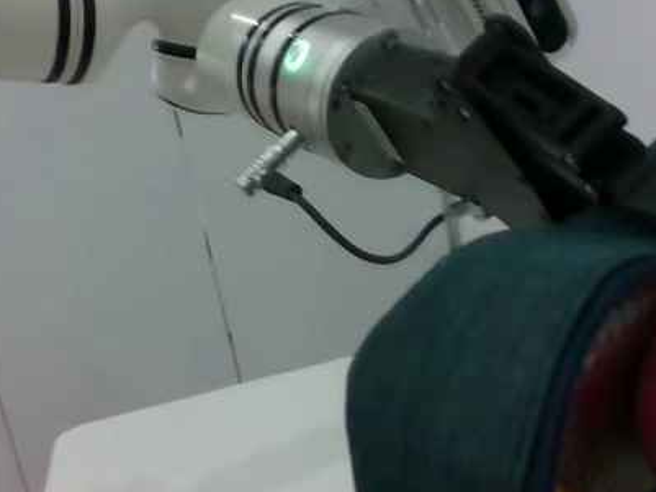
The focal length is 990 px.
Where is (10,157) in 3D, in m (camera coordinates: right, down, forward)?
(-0.491, -0.137, 1.523)

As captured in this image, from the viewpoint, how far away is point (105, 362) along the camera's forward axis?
161.0 cm

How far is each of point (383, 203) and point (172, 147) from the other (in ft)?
1.134

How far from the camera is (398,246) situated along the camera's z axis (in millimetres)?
1607

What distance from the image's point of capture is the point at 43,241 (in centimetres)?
155.4

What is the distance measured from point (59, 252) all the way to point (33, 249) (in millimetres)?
41

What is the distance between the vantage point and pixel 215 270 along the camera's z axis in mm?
1596

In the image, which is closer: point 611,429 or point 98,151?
point 611,429

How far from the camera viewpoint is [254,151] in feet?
5.101

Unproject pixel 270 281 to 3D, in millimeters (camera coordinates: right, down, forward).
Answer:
(-93, 59, 1606)

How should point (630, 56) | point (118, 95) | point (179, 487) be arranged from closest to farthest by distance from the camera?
point (179, 487)
point (630, 56)
point (118, 95)

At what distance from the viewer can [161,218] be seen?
5.141ft

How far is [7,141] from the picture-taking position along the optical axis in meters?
1.516

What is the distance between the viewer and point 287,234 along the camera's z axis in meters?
1.589

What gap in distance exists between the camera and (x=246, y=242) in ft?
5.210

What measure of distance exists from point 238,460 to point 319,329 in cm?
98.1

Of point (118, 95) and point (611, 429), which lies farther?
point (118, 95)

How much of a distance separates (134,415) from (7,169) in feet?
2.868

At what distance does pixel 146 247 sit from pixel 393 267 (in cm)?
40.2

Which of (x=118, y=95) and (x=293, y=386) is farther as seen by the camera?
(x=118, y=95)

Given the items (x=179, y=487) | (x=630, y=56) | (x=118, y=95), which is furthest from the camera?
(x=118, y=95)

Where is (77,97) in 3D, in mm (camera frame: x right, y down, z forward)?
(-383, -228, 1512)

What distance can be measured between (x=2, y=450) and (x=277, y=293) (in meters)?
0.527
